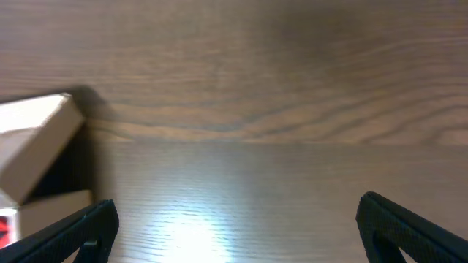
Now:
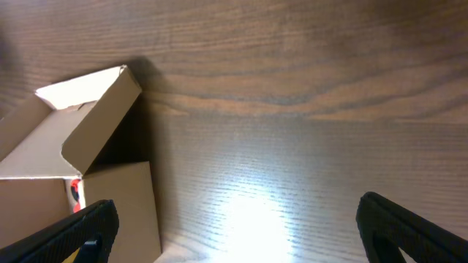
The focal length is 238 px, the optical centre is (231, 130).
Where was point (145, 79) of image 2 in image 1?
[89, 107]
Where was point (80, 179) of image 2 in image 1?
[15, 211]
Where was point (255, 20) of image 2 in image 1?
[195, 60]
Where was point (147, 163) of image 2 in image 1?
[88, 191]
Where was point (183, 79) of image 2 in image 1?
[129, 108]
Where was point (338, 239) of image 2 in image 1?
[269, 244]
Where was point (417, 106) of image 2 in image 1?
[318, 131]
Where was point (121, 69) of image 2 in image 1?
[61, 96]
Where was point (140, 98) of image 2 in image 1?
[82, 125]
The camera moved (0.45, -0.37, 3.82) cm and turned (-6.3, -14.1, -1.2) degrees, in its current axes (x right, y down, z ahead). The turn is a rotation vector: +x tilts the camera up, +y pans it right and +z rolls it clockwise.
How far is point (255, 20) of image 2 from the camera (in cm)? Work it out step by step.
Same point in image 1: (195, 60)
Lens distortion: small
Corrected for the turn = (195, 60) rotated by (6.3, 14.1, 1.2) degrees = (256, 31)
Shift in y = 31 - 20 = 11 px
Pixels from centre = 31 - 130 = -99 px
Depth = (focal length * move down - pixels from centre * move ahead) / shift = (238 * (-0.37) - (-99) * 3.82) / 11 = (-88.06 - (-378.18)) / 11 = 290.12 / 11 = 26.4 cm
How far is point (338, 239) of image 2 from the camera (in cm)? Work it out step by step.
Same point in image 1: (269, 244)
Lens distortion: small
Corrected for the turn = (269, 244) rotated by (6.3, 14.1, 1.2) degrees = (327, 221)
Shift in y = 221 - 239 = -18 px
Pixels from centre = 221 - 130 = 91 px
Depth = (focal length * move down - pixels from centre * move ahead) / shift = (238 * (-0.37) - 91 * 3.82) / (-18) = (-88.06 - 347.62) / (-18) = -435.68 / (-18) = 24.2 cm
